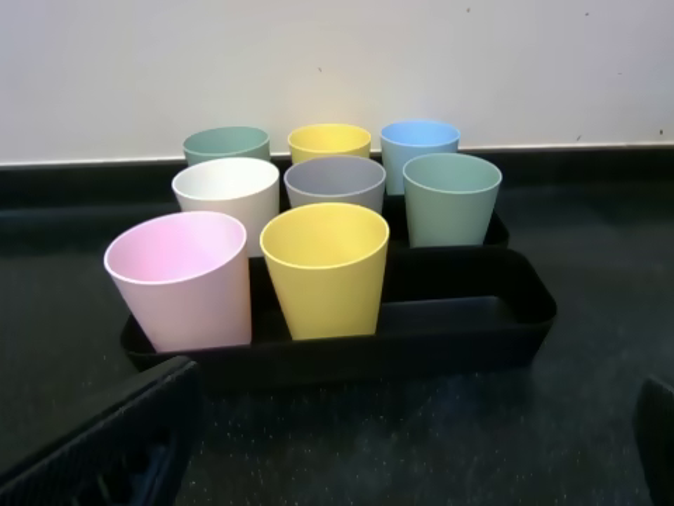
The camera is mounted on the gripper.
Is the white cup located at x=228, y=184 closer to the right or left edge of the photo?
left

If the white cup located at x=228, y=184 were shoved to the right across the picture, would it head toward the middle or the edge?
the middle

